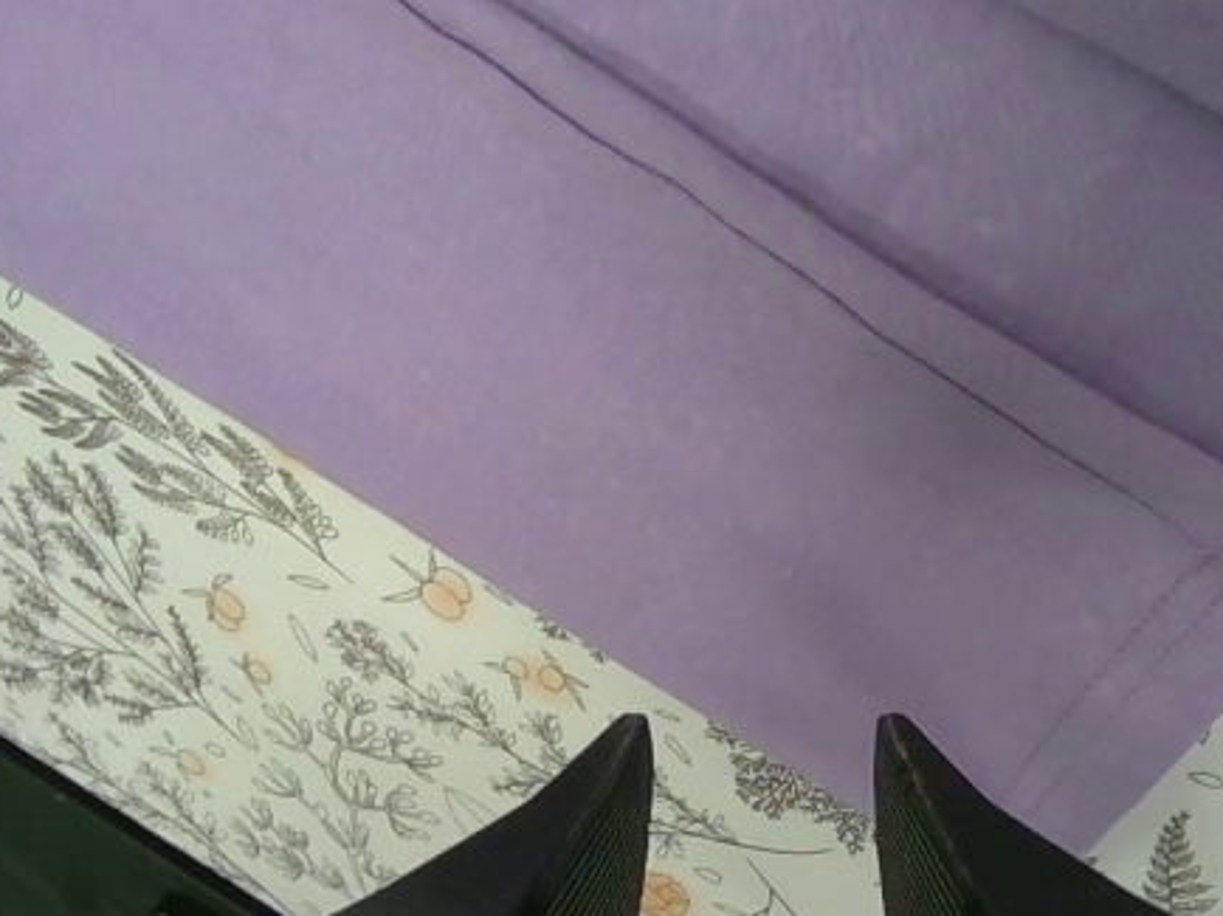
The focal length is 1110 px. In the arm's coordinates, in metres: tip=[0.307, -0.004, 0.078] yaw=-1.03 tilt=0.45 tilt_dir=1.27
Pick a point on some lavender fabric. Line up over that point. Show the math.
Lavender fabric: pixel (877, 322)
Where the gripper would land: (875, 519)
Gap right in the image ~ -0.001 m
Gap up in the image ~ 0.037 m
Image right, in the arm's axes = (cos(yaw), sin(yaw)) = (cos(-1.03), sin(-1.03)) = (0.515, -0.857)
Image up, in the arm's axes = (-sin(yaw), cos(yaw)) = (0.857, 0.515)
Move = gap right * image right + gap up * image up = -0.001 * (0.515, -0.857) + 0.037 * (0.857, 0.515) = (0.031, 0.020) m
Goal = tip + move = (0.307, -0.004) + (0.031, 0.020) = (0.338, 0.016) m
Distance to move = sqrt(0.031**2 + 0.020**2) = 0.037 m
Lined up before moving (within 0.02 m)? 0.037 >= 0.02, so no
